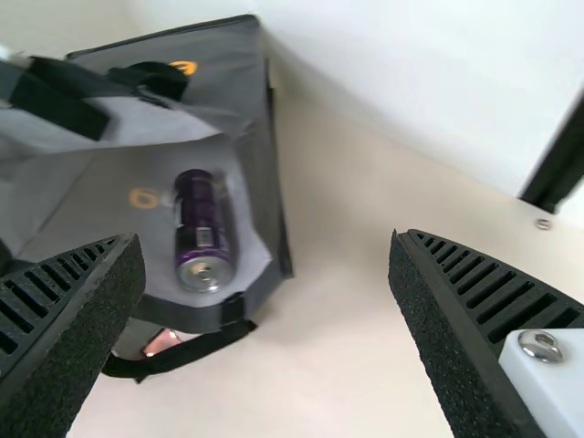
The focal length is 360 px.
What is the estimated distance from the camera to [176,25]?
0.680 m

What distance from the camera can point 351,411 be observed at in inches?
12.91

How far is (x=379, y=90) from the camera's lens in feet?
1.492

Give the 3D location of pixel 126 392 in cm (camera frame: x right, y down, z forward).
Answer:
(-17.2, 18.1, 36.8)

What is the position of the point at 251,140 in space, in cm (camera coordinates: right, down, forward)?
(-2.8, -5.3, 24.5)

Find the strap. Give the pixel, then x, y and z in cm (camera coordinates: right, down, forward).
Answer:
(196,355), at (-10.2, 14.5, 37.8)

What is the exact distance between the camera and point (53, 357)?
0.222 ft

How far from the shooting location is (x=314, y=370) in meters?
0.353

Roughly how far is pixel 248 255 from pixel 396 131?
0.868 ft

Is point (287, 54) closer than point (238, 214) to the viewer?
No

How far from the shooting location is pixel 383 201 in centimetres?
44.8

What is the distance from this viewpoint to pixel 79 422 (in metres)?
0.358

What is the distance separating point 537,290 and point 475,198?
1.289ft

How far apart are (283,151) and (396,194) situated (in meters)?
0.173

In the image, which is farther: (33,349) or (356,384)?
(356,384)

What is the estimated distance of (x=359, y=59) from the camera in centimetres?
44.2

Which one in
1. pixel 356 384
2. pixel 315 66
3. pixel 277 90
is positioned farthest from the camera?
pixel 277 90

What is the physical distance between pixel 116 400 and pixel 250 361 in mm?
144
